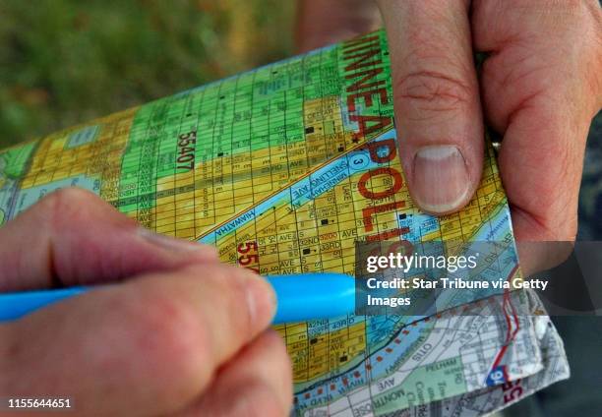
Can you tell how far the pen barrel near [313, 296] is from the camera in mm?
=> Maybe 252 millimeters.
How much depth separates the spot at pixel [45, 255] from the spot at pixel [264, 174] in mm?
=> 71 millimeters behind.
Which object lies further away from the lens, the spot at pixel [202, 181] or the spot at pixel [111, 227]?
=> The spot at pixel [202, 181], by depth.
